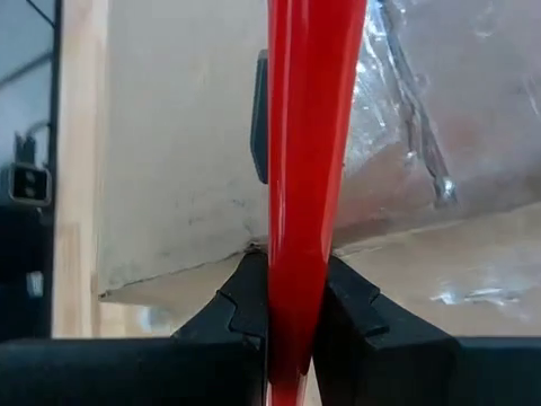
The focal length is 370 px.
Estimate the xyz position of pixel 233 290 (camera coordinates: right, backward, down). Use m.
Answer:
(-0.007, -0.074, 0.018)

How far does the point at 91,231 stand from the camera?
15.80 inches

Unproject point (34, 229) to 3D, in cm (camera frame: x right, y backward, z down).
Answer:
(-28.8, -43.2, 3.2)

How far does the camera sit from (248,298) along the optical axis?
0.232 feet

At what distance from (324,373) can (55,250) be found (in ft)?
1.429

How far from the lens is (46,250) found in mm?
427

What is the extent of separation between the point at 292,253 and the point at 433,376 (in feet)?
0.102

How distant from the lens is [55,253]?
421mm

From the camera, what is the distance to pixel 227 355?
0.115 feet

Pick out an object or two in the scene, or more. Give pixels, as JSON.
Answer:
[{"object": "small red knife", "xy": [302, 169]}]

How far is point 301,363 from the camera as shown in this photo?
7.8 centimetres

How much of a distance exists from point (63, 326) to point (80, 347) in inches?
16.93

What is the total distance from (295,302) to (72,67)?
534mm

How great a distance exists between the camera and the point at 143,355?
1.36 inches

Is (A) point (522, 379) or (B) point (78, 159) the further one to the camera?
(B) point (78, 159)

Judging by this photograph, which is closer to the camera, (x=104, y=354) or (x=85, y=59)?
(x=104, y=354)

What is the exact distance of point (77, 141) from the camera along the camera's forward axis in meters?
0.445

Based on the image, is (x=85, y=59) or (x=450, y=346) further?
(x=85, y=59)
